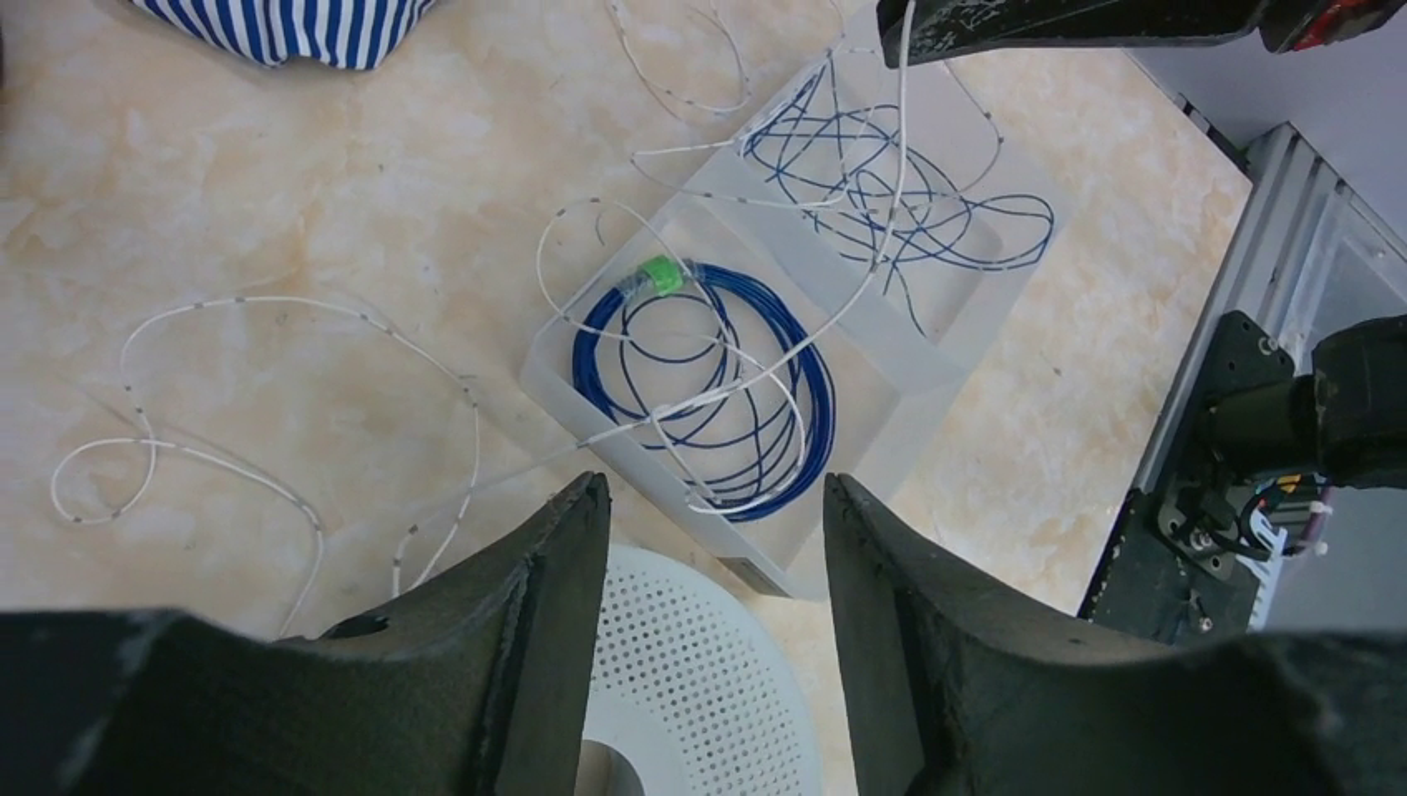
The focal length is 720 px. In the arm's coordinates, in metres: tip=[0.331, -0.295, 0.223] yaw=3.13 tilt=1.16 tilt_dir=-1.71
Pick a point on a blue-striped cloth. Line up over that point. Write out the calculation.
Blue-striped cloth: pixel (344, 33)
Where the gripper would land: (586, 548)
Error right in the picture ≈ -0.130 m
Error up in the picture ≈ 0.229 m
Picture right, in the arm's axes = (cos(yaw), sin(yaw)) = (cos(3.13), sin(3.13)) = (-1.000, 0.012)
Picture up, in the arm's axes = (-sin(yaw), cos(yaw)) = (-0.012, -1.000)
Move = error right × picture right + error up × picture up = -0.130 × (-1.000, 0.012) + 0.229 × (-0.012, -1.000) = (0.127, -0.231) m
Goal = tip + move = (0.331, -0.295) + (0.127, -0.231) = (0.458, -0.526) m
Length of the move = √(0.127² + (-0.231)²) = 0.264 m
Lined up to begin with (within 0.02 m)? 0.264 ≥ 0.02, so no
